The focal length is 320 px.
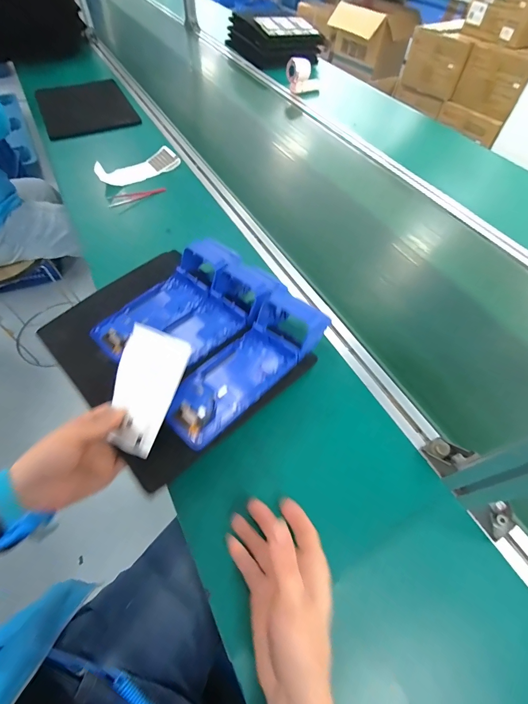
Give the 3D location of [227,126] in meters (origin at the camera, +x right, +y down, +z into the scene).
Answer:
(-0.204, -1.275, 1.800)

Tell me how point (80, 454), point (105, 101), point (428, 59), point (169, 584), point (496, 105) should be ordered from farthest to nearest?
point (428, 59) > point (496, 105) > point (105, 101) > point (169, 584) > point (80, 454)

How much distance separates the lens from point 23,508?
0.299m

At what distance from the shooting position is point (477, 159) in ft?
4.994

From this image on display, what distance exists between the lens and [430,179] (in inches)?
68.59

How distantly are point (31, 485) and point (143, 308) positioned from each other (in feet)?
0.898

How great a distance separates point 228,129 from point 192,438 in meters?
1.979

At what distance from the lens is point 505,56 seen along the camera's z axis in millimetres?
1272

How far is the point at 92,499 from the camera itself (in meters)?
1.066

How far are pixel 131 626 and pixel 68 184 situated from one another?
0.859 m

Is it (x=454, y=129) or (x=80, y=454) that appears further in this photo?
(x=454, y=129)

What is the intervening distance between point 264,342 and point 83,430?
0.762 ft

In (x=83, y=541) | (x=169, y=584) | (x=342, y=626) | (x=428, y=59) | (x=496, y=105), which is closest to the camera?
(x=169, y=584)

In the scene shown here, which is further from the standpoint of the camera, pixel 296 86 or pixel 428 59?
pixel 428 59

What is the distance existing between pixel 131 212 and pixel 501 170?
1674 millimetres

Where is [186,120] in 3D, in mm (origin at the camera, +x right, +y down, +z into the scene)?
(-310, -926, 1272)

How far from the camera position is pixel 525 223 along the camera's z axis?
152.8cm

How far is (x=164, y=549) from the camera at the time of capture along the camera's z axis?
0.452 meters

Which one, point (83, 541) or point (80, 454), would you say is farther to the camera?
point (83, 541)

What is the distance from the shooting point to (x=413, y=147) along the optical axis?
1714 mm

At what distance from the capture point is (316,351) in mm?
497

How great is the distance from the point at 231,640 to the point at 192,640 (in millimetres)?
130

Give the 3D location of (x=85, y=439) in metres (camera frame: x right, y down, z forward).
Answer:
(-0.186, 0.091, 0.332)
